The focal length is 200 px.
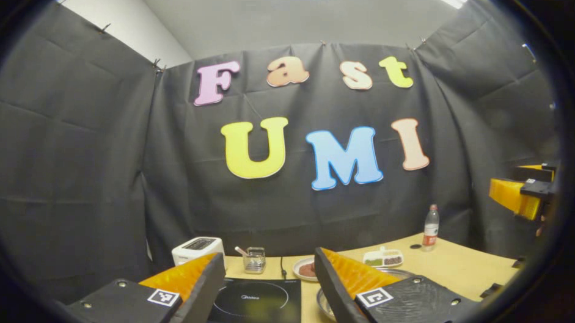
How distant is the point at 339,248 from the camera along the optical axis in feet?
2.93

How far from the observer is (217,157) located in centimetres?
99.0

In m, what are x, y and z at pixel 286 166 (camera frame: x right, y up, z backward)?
(-0.006, -0.028, -0.972)

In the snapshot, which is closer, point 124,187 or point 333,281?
point 333,281

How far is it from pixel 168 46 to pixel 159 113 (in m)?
1.41

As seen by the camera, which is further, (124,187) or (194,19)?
(194,19)

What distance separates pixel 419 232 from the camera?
2.798 ft

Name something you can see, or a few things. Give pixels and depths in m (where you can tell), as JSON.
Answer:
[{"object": "divided snack dish", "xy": [382, 256], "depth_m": 0.680}, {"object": "white toaster", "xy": [197, 250], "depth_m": 0.589}, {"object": "pot", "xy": [324, 304]}, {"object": "cooktop", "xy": [255, 311]}, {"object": "small glass holder", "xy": [254, 260]}, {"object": "bottle", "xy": [430, 228]}]

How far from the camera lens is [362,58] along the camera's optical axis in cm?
108.6

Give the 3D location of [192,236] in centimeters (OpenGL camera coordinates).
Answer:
(-52.3, -48.7, -93.1)

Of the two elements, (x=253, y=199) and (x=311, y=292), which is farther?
(x=253, y=199)

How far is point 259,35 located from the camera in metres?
2.02

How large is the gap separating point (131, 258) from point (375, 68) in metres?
1.96

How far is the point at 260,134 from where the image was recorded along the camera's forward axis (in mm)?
1008

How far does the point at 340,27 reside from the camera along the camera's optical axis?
1864 mm

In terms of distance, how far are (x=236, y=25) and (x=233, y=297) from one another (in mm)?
2771

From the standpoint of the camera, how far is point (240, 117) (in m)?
1.04

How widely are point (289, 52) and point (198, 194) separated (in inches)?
46.26
